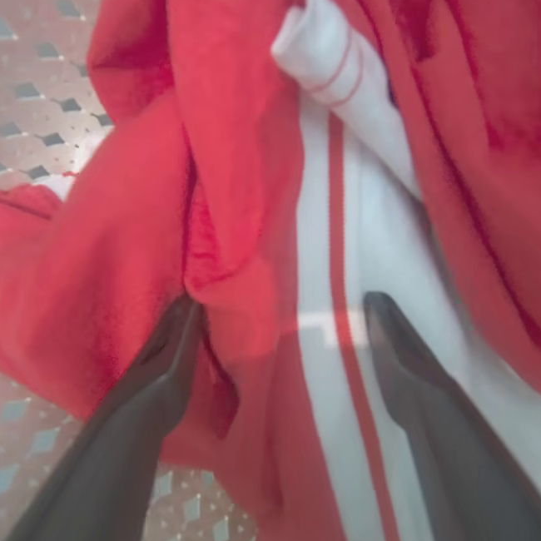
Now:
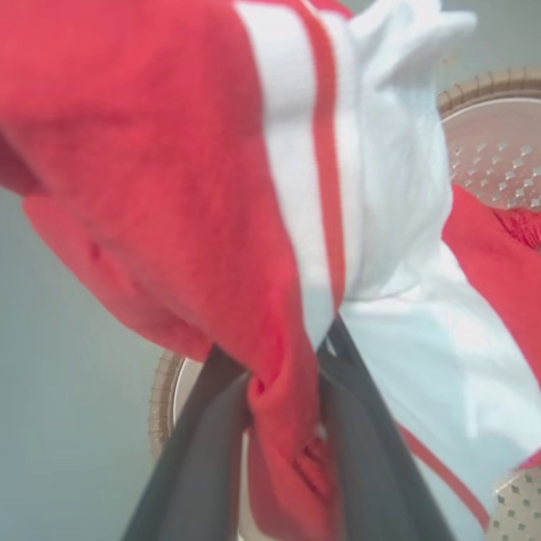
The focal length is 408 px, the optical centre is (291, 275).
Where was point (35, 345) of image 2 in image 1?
out of view
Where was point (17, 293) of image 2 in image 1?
out of view
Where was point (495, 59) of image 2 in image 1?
out of view
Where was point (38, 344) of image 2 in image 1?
out of view
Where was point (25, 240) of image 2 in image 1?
out of view
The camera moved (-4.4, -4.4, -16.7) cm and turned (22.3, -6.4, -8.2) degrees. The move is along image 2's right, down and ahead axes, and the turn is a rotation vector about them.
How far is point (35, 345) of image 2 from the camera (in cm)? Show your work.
In image 1: out of view, so can't triangulate
Depth ≈ 42.8 cm
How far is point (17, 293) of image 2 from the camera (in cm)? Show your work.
In image 1: out of view, so can't triangulate
Depth ≈ 44.2 cm
